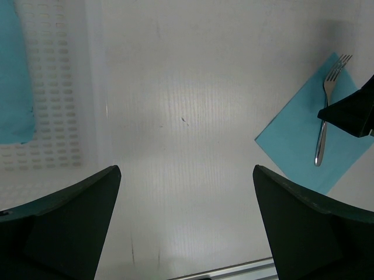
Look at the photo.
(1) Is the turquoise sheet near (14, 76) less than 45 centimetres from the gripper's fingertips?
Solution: Yes
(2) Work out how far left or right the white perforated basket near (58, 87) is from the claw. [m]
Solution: Around 0.158 metres to the left.
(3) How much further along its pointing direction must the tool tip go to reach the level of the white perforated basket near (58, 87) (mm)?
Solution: 149 millimetres in the pointing direction.
